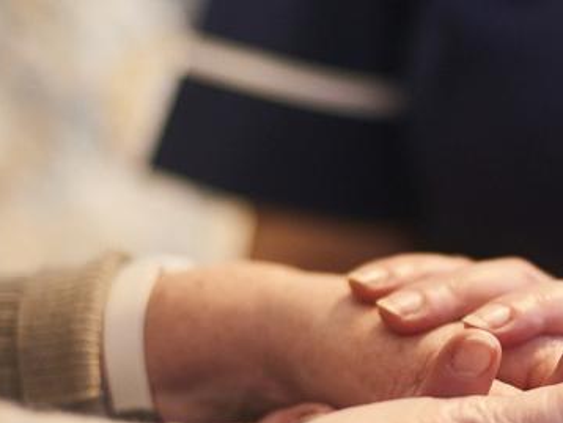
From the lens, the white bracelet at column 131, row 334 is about 32.0 in away.
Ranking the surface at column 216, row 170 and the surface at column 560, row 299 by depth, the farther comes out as the surface at column 216, row 170.
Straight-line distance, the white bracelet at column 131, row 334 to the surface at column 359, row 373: 3.9 in.
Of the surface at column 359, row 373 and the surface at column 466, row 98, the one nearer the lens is the surface at column 359, row 373.
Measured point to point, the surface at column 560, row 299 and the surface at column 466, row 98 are 8.8 in apart.
